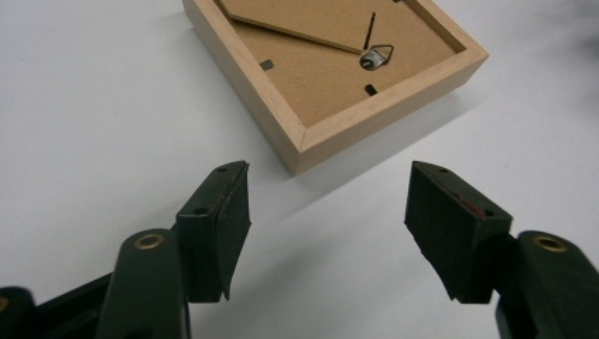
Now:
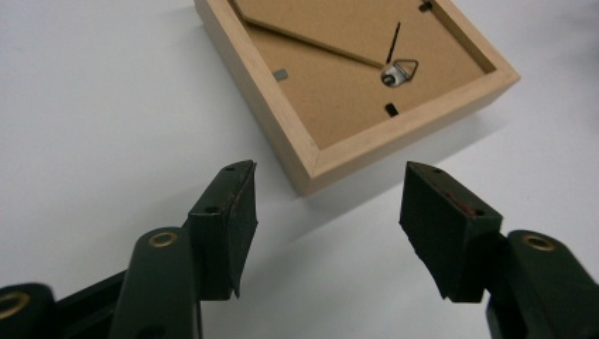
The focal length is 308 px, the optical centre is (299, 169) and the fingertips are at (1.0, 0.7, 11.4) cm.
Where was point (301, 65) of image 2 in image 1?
[285, 55]
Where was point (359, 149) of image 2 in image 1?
[343, 125]
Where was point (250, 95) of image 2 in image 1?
[241, 86]
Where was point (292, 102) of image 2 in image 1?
[278, 88]
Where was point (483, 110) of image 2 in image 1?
[460, 89]
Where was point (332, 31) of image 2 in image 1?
[312, 23]
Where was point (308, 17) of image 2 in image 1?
[289, 12]
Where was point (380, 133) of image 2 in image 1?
[361, 110]
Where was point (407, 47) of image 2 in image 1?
[383, 34]
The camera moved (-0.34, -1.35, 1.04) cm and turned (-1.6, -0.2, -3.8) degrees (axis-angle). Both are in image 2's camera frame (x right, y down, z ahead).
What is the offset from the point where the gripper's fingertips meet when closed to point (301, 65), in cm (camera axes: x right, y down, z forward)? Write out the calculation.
Same point in image 1: (285, 55)
Lens distortion: small
With the camera's turn undone = (285, 55) rotated by (1.6, 0.2, 3.8) degrees = (294, 44)
Shift in y = 44 - 65 = -21 px
Pixels from centre = 44 - 169 = -125 px
Depth = (focal length * move down - pixels from centre * move ahead) / shift = (308 * (-1.35) - (-125) * 1.04) / (-21) = (-415.8 - (-130)) / (-21) = -285.8 / (-21) = 13.6 cm
Right of the camera = (x - centre x) * depth / focal length = (301 - 299) * 13.6 / 308 = 0.1 cm
Down from the camera = (y - centre y) * depth / focal length = (65 - 169) * 13.6 / 308 = -4.6 cm
From the fingertips = (right, down, depth) - fingertips = (0.1, -4.6, 13.6) - (1.0, 0.7, 11.4) = (-0.9, -5.3, 2.2) cm
Is that point where the fingertips would close? no
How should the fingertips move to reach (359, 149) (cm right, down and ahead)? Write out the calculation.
Same point in image 1: (343, 125)
Lens distortion: small
With the camera's turn undone = (343, 125) rotated by (1.6, 0.2, 3.8) degrees = (347, 119)
Shift in y = 119 - 149 = -30 px
Pixels from centre = 119 - 169 = -50 px
Depth = (focal length * move down - pixels from centre * move ahead) / shift = (308 * (-1.35) - (-50) * 1.04) / (-30) = (-415.8 - (-52)) / (-30) = -363.8 / (-30) = 12.1 cm
Right of the camera = (x - centre x) * depth / focal length = (359 - 299) * 12.1 / 308 = 2.4 cm
Down from the camera = (y - centre y) * depth / focal length = (149 - 169) * 12.1 / 308 = -0.8 cm
From the fingertips = (right, down, depth) - fingertips = (2.4, -0.8, 12.1) - (1.0, 0.7, 11.4) = (1.4, -1.5, 0.7) cm
Is that point where the fingertips would close? maybe
